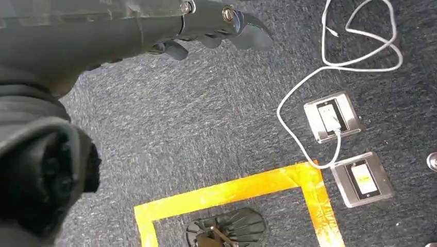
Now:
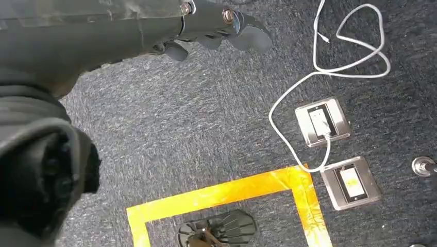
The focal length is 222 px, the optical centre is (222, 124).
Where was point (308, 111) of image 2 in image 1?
[318, 106]
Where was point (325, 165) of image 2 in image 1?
[336, 161]
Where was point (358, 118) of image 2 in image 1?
[369, 112]
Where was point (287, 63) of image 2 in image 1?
[295, 58]
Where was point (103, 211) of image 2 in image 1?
[110, 209]
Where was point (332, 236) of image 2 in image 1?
[344, 234]
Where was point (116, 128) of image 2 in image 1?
[123, 126]
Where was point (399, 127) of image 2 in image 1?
[412, 122]
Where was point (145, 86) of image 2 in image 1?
[151, 84]
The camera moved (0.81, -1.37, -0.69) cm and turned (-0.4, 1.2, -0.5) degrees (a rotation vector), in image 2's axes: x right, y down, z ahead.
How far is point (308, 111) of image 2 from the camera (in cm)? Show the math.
In image 1: (318, 106)
Lens distortion: small
Without the rotation = (318, 106) rotated by (0.4, -1.2, 0.5) degrees = (313, 105)
Disparity in y = 105 - 111 = -6 px, too small to triangulate
Estimated depth ≈ 60.5 cm
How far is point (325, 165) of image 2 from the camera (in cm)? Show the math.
In image 1: (336, 161)
Lens distortion: small
Without the rotation = (336, 161) rotated by (0.4, -1.2, 0.5) degrees = (330, 160)
Disparity in x = 330 - 325 = 5 px, too small to triangulate
Estimated depth ≈ 57.9 cm
